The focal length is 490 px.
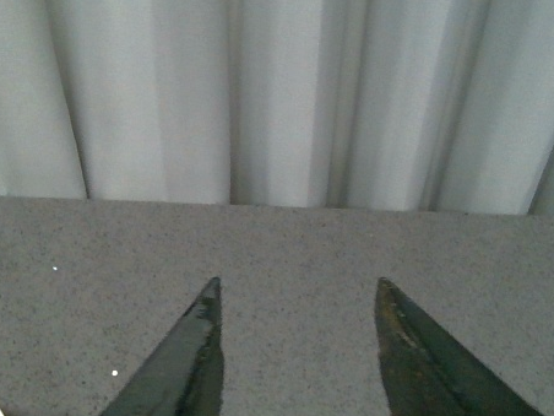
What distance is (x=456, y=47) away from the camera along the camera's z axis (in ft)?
1.621

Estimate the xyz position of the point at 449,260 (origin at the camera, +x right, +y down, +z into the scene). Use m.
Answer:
(0.178, 0.054, 0.521)

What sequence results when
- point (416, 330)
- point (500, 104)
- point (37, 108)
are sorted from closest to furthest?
point (416, 330), point (37, 108), point (500, 104)

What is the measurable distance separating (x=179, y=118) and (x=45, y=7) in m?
0.169

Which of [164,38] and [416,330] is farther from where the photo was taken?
[164,38]

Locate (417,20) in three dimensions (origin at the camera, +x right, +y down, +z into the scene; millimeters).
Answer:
(137, -184, 475)

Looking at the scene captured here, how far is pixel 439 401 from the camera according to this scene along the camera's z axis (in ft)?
0.248

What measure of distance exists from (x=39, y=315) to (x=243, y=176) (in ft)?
0.884

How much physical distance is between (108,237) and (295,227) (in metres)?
0.207

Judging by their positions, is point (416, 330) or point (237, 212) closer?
point (416, 330)

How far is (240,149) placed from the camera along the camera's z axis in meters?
0.567

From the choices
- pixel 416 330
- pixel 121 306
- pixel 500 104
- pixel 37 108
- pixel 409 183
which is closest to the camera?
pixel 416 330

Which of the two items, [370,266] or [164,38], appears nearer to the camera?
[164,38]

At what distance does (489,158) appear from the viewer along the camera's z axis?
0.576 meters

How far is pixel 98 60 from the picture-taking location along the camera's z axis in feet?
1.579

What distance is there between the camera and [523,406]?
0.232 ft

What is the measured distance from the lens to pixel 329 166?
1.909 ft

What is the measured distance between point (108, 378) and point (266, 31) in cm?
34.4

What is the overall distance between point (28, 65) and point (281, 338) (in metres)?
0.362

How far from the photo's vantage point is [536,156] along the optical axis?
55.8cm

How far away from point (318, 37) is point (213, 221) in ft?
0.757

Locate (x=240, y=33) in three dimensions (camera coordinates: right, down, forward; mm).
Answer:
(-37, -176, 483)

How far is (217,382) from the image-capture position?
0.307 feet
